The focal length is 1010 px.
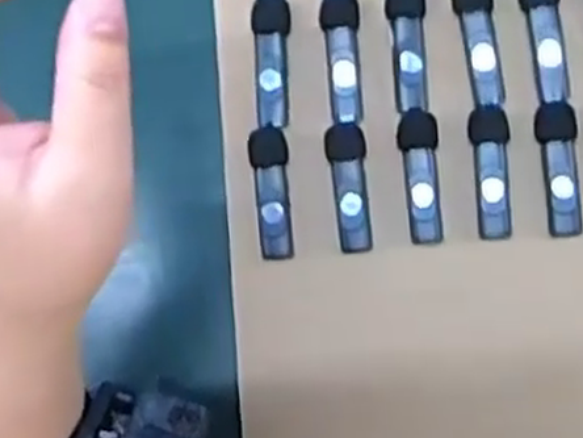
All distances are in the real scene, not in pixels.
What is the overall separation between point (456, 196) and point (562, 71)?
0.080 m

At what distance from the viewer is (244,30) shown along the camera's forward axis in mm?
503

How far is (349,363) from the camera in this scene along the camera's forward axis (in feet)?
1.632

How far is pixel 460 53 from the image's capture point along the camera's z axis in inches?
19.45

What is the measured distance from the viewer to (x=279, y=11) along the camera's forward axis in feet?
1.654

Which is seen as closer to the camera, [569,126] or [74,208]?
[74,208]

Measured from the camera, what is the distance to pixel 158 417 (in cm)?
36.7

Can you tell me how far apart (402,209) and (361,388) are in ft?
0.295

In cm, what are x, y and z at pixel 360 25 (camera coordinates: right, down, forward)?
(3.4, -9.6, 50.2)

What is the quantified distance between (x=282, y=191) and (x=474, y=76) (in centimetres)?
10.9

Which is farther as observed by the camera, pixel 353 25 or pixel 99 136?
pixel 353 25

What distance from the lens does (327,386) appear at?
0.499m

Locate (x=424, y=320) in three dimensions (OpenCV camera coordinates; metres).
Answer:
(0.065, 0.049, 0.498)

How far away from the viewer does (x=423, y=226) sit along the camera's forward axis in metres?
0.491

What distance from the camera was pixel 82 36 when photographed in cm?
26.7

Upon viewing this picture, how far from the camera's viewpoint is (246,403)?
49.6 cm

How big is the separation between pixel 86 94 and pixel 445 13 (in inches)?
10.68

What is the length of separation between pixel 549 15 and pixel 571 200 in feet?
0.301

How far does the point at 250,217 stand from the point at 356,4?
4.68 inches

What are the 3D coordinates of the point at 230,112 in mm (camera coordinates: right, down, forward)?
(-31, -53, 505)

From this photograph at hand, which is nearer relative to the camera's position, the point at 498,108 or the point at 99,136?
the point at 99,136
